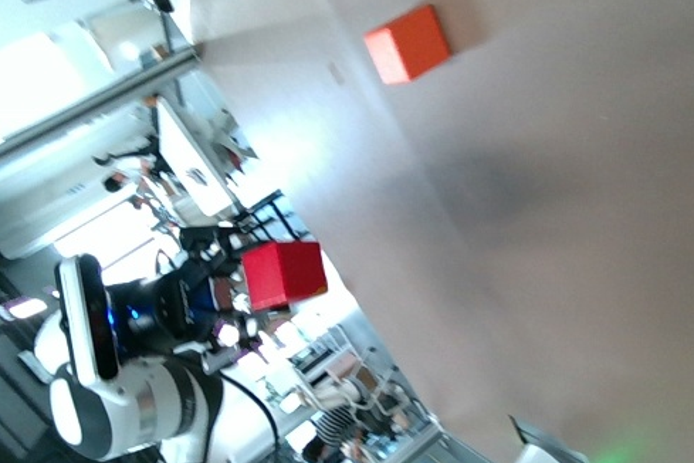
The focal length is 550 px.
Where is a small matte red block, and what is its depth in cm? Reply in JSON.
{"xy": [409, 44], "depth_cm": 46.5}
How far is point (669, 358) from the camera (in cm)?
50.6
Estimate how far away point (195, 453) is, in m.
0.527
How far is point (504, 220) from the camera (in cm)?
59.2
